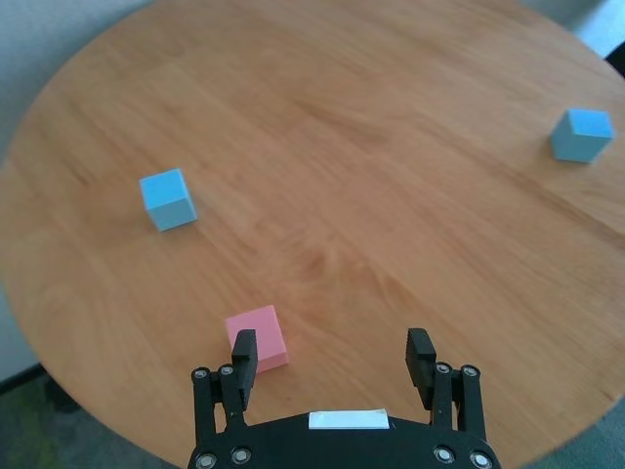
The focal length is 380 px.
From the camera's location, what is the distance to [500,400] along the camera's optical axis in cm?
23.2

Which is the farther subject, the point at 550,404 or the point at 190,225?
the point at 190,225

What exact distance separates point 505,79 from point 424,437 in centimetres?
39.1

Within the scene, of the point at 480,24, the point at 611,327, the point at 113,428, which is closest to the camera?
the point at 113,428

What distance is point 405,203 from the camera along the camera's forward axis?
0.308m

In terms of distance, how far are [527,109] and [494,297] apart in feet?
0.668

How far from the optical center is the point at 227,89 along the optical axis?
0.383 metres

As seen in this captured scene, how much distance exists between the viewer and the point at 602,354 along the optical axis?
245 mm

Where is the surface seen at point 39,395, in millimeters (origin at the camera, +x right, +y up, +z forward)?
(-679, -397, 960)

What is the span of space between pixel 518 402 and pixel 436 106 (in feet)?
0.858

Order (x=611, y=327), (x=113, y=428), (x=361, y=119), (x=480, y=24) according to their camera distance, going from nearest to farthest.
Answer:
(x=113, y=428), (x=611, y=327), (x=361, y=119), (x=480, y=24)

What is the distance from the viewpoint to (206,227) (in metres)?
0.299

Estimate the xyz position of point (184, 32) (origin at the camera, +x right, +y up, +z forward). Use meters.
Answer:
(-0.141, 0.235, 0.434)

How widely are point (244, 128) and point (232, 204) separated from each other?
8.6 cm

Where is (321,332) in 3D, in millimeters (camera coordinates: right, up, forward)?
(9, -63, 256)

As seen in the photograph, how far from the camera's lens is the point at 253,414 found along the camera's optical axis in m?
0.230

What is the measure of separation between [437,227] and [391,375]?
12.0 cm

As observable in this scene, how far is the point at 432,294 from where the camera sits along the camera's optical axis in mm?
268

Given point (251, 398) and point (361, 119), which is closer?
point (251, 398)

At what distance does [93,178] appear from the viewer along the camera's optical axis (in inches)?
12.87

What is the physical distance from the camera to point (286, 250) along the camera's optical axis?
288mm

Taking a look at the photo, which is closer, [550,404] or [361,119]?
[550,404]

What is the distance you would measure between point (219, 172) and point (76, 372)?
18.1 centimetres
